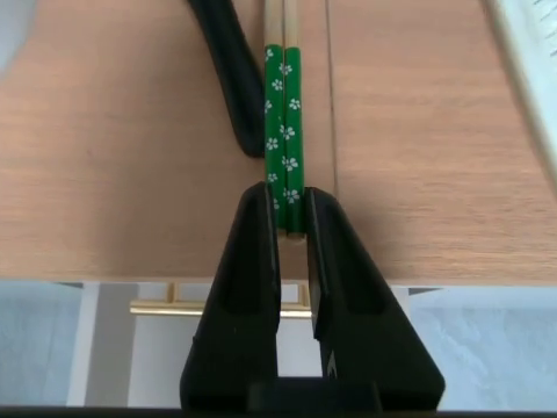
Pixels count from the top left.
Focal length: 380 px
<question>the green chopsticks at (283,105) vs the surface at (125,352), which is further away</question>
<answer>the surface at (125,352)</answer>
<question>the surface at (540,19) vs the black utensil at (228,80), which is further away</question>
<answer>the surface at (540,19)</answer>
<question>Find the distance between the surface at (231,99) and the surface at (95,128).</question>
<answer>72 mm</answer>
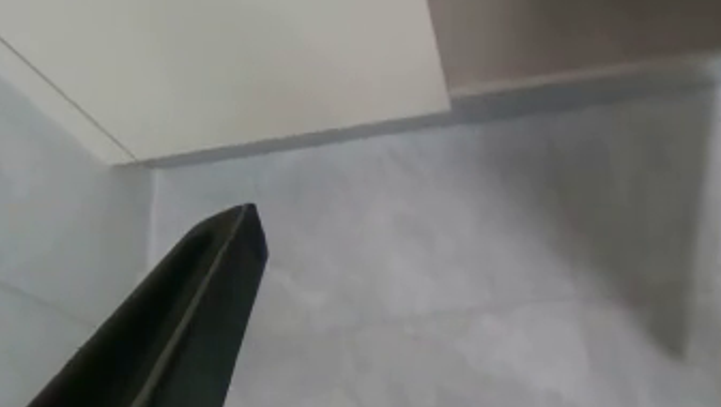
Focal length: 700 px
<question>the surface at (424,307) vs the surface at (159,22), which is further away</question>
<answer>the surface at (424,307)</answer>
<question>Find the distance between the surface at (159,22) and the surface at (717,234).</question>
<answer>700 mm</answer>
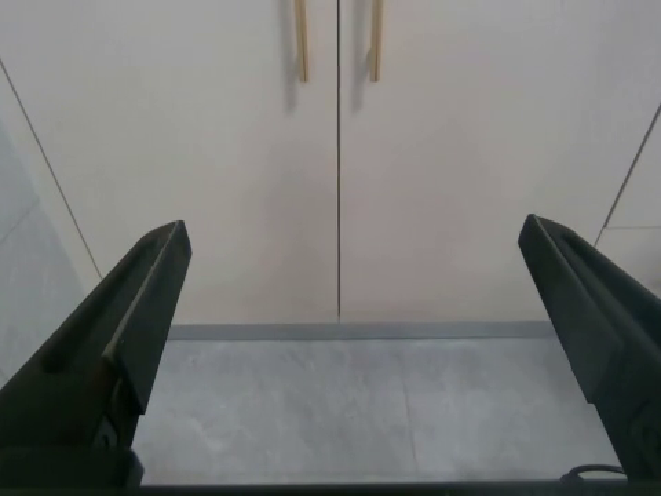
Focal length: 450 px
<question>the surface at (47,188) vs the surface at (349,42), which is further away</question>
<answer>the surface at (47,188)</answer>
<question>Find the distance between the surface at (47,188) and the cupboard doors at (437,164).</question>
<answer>565 mm</answer>
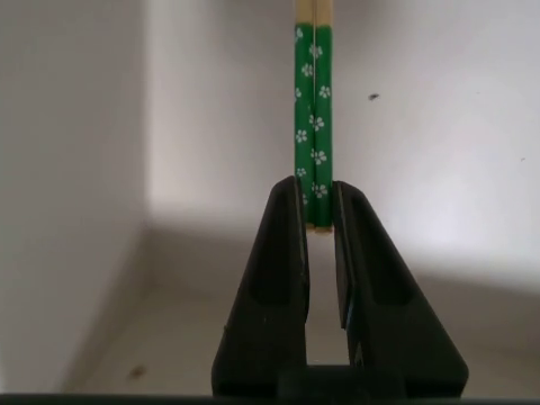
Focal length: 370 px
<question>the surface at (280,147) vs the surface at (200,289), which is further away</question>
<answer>the surface at (200,289)</answer>
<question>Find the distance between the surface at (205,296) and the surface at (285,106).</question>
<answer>155 mm</answer>
